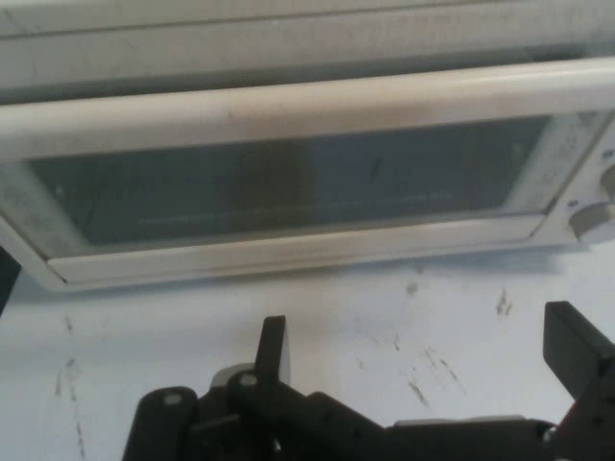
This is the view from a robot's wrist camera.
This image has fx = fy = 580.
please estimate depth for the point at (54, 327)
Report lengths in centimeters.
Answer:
About 49.7 centimeters.
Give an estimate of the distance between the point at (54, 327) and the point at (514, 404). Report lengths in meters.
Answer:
Close to 0.382 meters.
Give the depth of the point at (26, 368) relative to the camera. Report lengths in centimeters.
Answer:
The camera is 48.0 centimeters from the point at (26, 368).
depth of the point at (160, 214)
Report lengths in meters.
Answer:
Looks like 0.508 meters.
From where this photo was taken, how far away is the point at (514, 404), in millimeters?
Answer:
It's about 459 millimeters away.
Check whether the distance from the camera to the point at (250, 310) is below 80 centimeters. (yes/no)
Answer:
Yes
